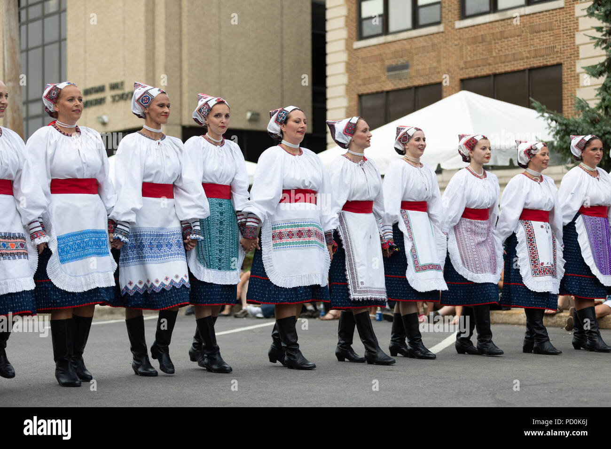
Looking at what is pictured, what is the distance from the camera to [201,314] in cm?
696

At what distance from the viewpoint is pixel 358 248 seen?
7.59 meters

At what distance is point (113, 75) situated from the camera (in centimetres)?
2942

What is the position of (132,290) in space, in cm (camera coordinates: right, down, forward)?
(-130, 49, 659)

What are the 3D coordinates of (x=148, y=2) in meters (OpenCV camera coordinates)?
(-5.04, -7.14, 28.22)

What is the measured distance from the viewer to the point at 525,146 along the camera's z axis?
880 cm

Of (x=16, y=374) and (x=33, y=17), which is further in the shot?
(x=33, y=17)

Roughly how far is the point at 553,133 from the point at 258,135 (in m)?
17.9

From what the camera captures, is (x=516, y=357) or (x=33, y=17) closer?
(x=516, y=357)

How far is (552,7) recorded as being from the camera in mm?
20156

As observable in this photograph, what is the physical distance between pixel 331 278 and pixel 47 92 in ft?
9.35

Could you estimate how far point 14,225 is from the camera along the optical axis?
589 cm

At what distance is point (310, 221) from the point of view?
7.20 metres

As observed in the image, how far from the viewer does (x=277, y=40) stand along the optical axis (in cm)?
3002

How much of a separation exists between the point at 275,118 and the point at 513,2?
15217 millimetres

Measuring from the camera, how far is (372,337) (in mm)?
7520

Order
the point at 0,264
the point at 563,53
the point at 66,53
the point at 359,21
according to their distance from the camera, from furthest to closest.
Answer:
the point at 66,53
the point at 359,21
the point at 563,53
the point at 0,264

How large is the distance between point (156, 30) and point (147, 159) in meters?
22.7

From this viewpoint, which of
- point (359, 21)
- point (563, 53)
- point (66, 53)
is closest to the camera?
point (563, 53)

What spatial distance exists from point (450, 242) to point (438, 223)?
11.5 inches

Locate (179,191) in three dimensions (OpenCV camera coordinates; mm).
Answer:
(-973, -256, 6766)

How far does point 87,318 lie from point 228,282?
3.70 ft

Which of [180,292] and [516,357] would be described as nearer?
[180,292]
